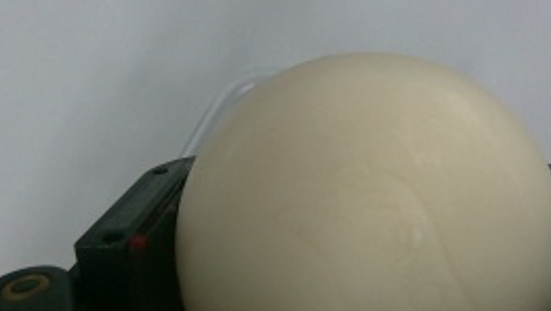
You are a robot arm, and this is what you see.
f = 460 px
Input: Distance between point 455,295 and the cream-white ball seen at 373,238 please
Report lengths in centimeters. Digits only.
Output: 1.5
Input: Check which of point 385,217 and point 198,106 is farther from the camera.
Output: point 198,106
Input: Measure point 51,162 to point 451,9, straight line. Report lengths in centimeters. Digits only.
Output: 17.6
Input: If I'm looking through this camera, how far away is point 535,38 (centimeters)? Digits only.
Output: 16.9
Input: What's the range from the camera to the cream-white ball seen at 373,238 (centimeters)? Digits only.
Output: 6.6
